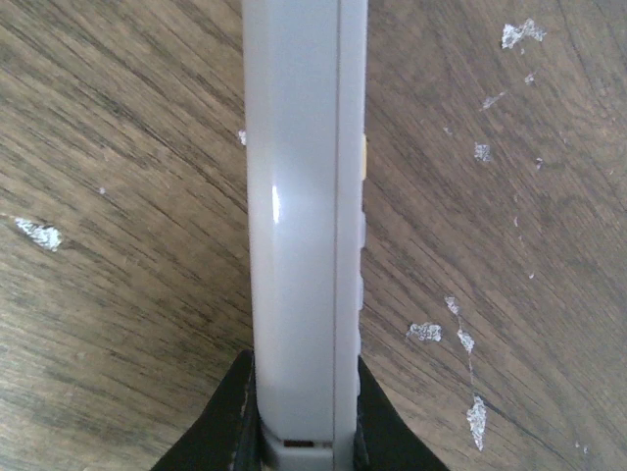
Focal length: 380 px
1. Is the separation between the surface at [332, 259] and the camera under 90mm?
Yes.
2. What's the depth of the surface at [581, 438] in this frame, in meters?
About 0.183m from the camera.
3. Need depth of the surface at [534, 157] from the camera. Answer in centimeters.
Approximately 14.9cm.
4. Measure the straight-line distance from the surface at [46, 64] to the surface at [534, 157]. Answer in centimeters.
It comes to 15.9cm.
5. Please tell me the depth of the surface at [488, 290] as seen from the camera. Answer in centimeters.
Somewhere near 14.5cm.
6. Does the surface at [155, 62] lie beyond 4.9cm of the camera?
Yes.
